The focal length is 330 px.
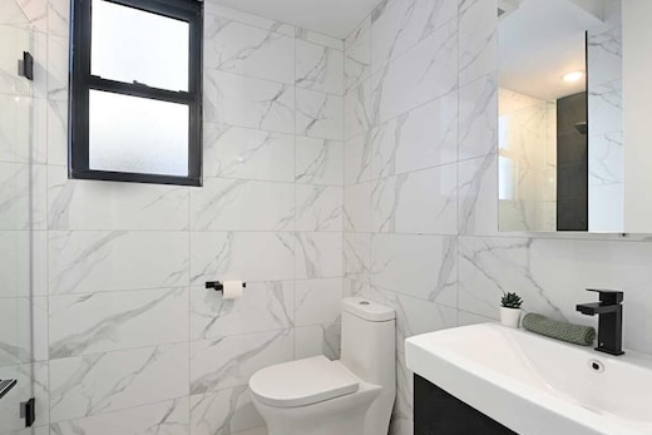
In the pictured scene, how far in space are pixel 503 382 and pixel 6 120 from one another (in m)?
2.00

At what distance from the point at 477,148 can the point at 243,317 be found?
157 cm

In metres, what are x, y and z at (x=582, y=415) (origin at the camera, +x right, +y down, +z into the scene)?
(0.44, 0.34, 0.57)

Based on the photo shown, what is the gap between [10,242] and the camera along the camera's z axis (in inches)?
53.5

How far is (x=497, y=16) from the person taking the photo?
4.29ft

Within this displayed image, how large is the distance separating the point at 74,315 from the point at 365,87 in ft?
6.86

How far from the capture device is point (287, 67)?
216cm

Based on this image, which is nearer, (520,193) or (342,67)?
(520,193)

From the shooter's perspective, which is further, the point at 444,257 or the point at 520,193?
the point at 444,257

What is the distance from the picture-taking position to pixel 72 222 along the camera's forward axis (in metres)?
1.61

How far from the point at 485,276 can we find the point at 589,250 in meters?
0.37

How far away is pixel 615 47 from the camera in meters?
0.99

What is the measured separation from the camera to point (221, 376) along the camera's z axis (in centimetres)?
191

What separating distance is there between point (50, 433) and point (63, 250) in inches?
35.6

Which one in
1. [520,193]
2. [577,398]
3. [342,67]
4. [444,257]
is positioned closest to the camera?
[577,398]

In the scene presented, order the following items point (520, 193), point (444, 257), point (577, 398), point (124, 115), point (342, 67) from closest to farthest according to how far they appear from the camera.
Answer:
point (577, 398)
point (520, 193)
point (444, 257)
point (124, 115)
point (342, 67)

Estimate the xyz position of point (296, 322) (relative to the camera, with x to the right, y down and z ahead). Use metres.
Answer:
(-0.20, 0.70, 2.13)

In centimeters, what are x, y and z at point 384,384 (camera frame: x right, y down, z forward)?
(30, 88, 169)

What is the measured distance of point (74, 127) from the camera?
1.64 m

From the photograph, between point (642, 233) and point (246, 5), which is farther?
point (246, 5)

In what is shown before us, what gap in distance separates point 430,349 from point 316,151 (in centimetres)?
162

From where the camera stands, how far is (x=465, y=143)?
142 centimetres

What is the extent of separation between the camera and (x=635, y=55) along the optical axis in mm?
939
